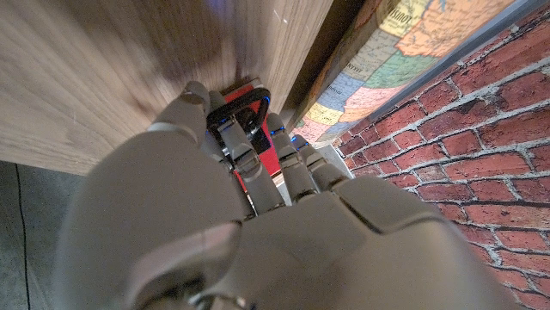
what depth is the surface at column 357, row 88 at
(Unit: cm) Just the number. 20.5
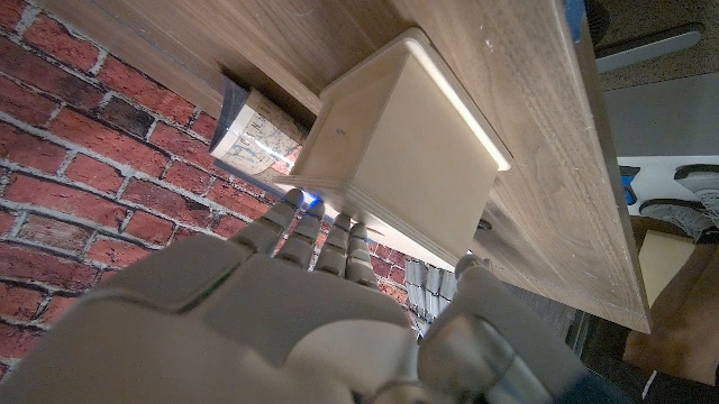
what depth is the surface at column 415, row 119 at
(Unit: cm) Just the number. 14.9
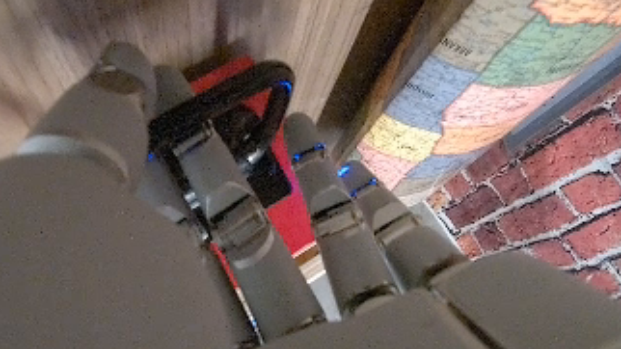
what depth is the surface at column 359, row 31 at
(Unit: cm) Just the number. 29.0
